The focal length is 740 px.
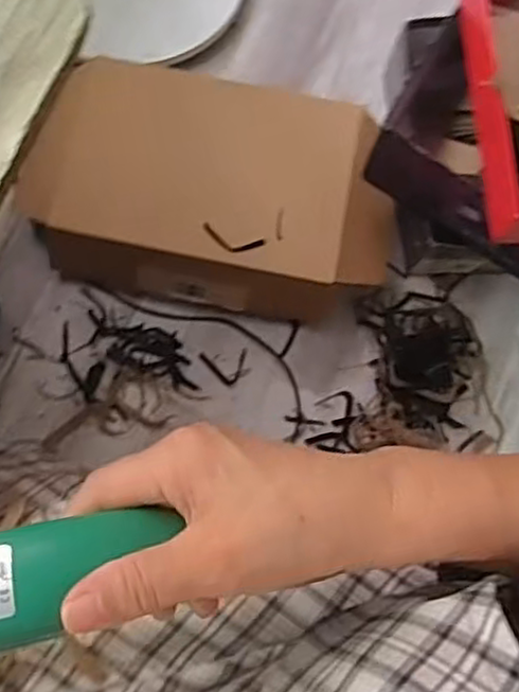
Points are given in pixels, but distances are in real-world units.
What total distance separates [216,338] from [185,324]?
45 mm

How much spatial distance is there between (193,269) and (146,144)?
17.2cm

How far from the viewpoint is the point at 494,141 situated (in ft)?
2.46

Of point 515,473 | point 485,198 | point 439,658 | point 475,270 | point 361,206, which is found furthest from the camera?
point 475,270

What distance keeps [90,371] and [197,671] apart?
59.1 cm

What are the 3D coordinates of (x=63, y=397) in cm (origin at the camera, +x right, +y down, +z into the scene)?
(-25.1, 6.6, 93.8)

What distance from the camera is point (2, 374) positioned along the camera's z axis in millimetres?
940

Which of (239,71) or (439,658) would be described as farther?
(239,71)

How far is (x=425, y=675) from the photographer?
0.830ft

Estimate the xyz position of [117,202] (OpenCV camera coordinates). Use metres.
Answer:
(-0.179, -0.180, 0.913)

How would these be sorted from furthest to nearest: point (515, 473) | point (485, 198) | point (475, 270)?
1. point (475, 270)
2. point (485, 198)
3. point (515, 473)

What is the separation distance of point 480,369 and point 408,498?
0.74m

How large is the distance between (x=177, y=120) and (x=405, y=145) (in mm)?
310

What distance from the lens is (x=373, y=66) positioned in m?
1.13

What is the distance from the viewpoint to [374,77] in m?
1.12

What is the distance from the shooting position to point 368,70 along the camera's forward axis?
112.5 cm

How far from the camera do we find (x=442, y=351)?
3.163ft

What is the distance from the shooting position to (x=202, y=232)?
0.91 m

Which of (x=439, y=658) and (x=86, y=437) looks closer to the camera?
(x=439, y=658)

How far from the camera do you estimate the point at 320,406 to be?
3.164 ft

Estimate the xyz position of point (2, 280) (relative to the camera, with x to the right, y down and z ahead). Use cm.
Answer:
(-35.2, -9.0, 99.1)

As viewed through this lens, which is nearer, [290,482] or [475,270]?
[290,482]

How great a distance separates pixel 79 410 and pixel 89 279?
0.17 metres
